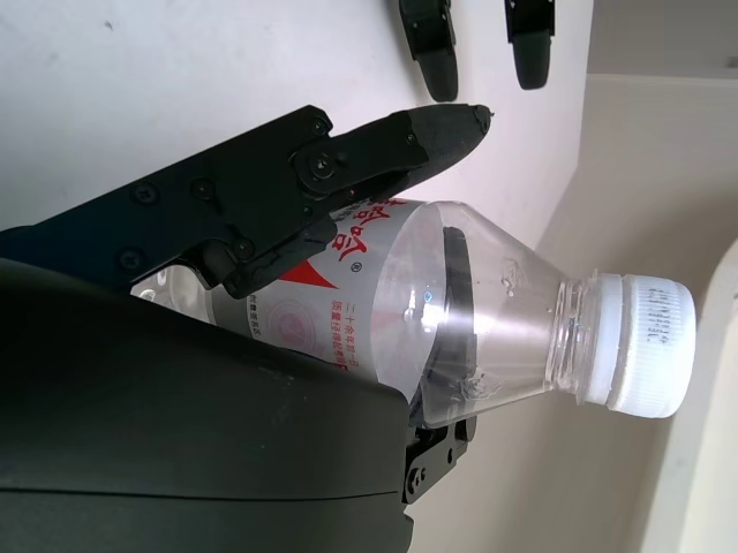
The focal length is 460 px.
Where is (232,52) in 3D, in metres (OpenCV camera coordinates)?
(-0.058, -0.089, 0.178)

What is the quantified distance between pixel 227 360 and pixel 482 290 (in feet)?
0.209

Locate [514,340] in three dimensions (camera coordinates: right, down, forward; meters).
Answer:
(0.032, 0.015, 0.107)

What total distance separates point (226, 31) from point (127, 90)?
0.047m

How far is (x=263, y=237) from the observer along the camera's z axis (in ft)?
0.267

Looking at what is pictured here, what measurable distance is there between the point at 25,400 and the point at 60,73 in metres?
0.128

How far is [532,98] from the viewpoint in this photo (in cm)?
51.2

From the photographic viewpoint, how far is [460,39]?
1.076ft

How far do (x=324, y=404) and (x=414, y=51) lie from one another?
0.817ft

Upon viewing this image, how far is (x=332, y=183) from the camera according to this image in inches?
3.43

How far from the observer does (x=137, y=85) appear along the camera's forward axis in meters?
0.152

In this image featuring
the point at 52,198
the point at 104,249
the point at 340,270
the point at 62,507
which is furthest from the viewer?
the point at 52,198

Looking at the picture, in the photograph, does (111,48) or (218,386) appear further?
(111,48)

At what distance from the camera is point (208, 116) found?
0.179m

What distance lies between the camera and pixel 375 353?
0.099 meters

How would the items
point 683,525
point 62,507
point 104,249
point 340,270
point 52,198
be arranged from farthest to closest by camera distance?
1. point 683,525
2. point 52,198
3. point 340,270
4. point 104,249
5. point 62,507

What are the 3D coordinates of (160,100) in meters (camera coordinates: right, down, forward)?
(-0.078, -0.063, 0.161)

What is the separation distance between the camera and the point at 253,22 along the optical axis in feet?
0.598

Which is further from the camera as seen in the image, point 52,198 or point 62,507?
point 52,198

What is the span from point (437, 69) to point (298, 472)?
0.263 meters

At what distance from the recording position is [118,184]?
0.516 ft

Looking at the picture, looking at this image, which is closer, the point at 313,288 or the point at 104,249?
the point at 104,249

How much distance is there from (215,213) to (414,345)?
52 mm
